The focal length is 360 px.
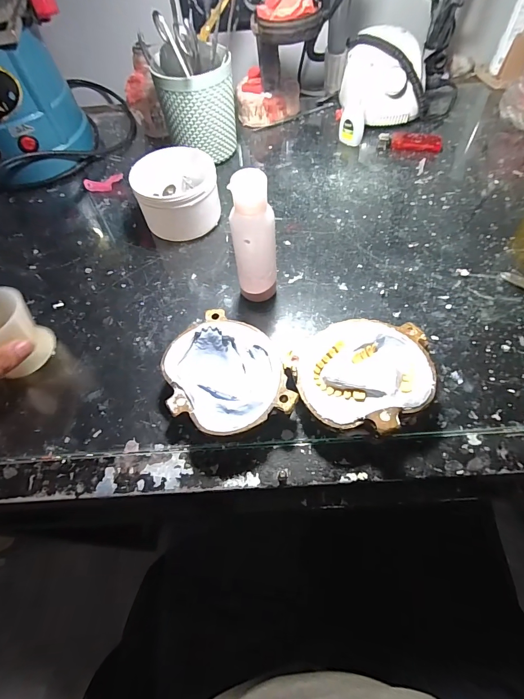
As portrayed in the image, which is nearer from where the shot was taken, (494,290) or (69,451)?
(69,451)

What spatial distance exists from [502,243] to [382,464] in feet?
0.94

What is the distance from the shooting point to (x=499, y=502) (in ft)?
3.23

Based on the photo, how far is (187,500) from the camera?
51.1 centimetres

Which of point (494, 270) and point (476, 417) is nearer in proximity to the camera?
point (476, 417)

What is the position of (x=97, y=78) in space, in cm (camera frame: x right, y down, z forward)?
(-27.2, -44.7, 58.8)

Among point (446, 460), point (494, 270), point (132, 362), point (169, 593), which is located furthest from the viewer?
point (169, 593)

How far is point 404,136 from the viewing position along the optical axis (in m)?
0.48

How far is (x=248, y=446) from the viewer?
29.0 centimetres

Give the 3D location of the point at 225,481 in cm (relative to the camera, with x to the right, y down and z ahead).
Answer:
(-2.8, 10.3, 27.7)

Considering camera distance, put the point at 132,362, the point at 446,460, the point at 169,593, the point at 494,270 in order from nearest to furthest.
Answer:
the point at 446,460
the point at 132,362
the point at 494,270
the point at 169,593

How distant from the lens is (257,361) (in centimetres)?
30.1

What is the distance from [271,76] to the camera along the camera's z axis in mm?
504

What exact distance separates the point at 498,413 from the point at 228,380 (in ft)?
0.74

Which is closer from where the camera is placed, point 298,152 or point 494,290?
point 494,290

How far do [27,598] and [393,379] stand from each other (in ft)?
3.88

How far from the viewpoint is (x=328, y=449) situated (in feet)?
0.94

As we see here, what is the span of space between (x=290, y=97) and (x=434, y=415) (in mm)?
492

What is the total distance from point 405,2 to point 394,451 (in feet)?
2.20

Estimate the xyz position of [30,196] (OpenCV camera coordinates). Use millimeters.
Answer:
(-307, -202, 472)

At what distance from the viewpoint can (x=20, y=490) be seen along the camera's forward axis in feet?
0.92

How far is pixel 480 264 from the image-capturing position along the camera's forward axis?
37.6cm

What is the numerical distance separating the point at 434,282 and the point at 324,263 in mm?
113
